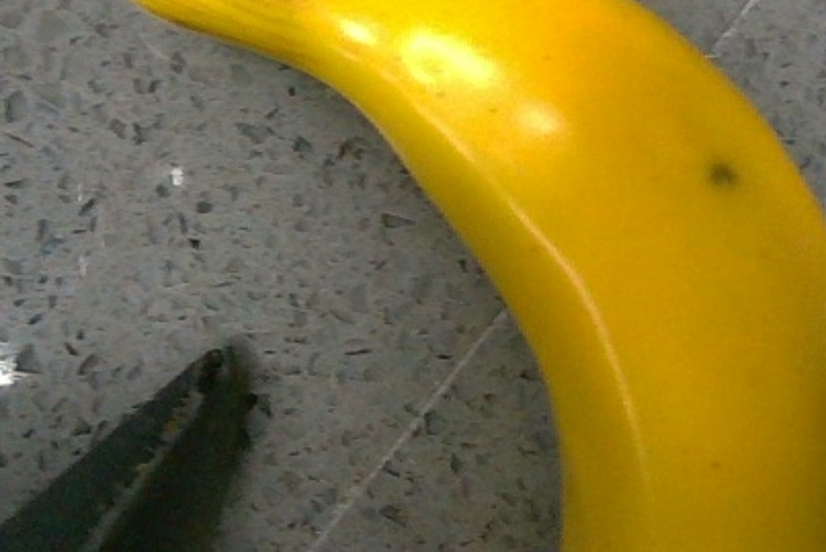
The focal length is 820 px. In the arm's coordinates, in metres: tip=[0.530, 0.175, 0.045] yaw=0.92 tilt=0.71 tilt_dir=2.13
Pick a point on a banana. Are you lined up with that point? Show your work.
Banana: pixel (646, 230)
Going straight down, the gripper lands at: (533, 367)
Offset right in the image ≈ 0.004 m
Offset up in the image ≈ 0.016 m
Image right, in the arm's axes = (cos(yaw), sin(yaw)) = (cos(0.92), sin(0.92)) = (0.606, 0.796)
Image up, in the arm's axes = (-sin(yaw), cos(yaw)) = (-0.796, 0.606)
Move = offset right × image right + offset up × image up = 0.004 × (0.606, 0.796) + 0.016 × (-0.796, 0.606) = (-0.010, 0.013) m
Goal = tip + move = (0.530, 0.175) + (-0.010, 0.013) = (0.520, 0.188) m
Distance to move = √((-0.010)² + 0.013²) = 0.016 m
Lined up (within 0.02 m)? 0.016 < 0.02, so yes
